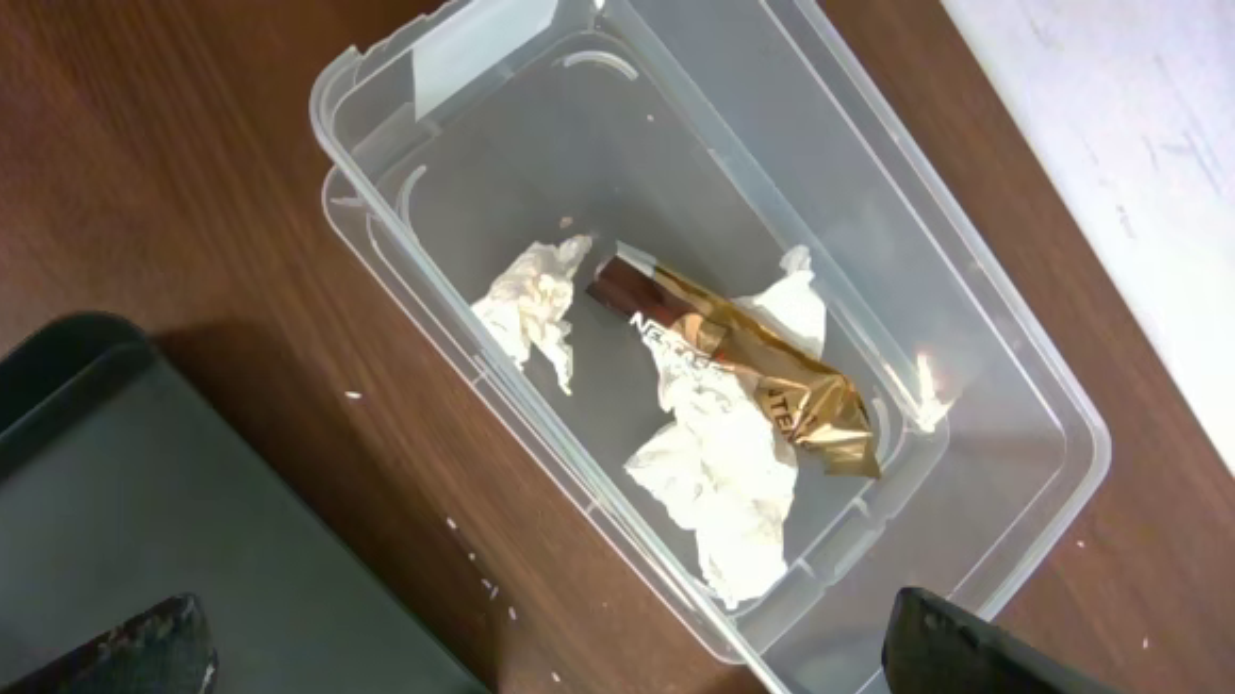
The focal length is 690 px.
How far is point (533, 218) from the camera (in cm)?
35.0
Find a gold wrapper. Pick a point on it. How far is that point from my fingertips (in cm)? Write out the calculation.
Where the fingertips would meet: at (549, 630), depth: about 9.5 cm
Gold wrapper: at (805, 394), depth: about 32.8 cm
Forward = object depth - fingertip depth = 32.8 - 9.5 = 23.3 cm
Right of the fingertips: about 12.0 cm
Down from the fingertips: about -2.9 cm
Total distance = sqrt(forward^2 + right^2 + down^2) = sqrt(23.3^2 + 12.0^2 + (-2.9)^2) = 26.4 cm
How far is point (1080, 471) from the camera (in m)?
0.30
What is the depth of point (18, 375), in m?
0.27
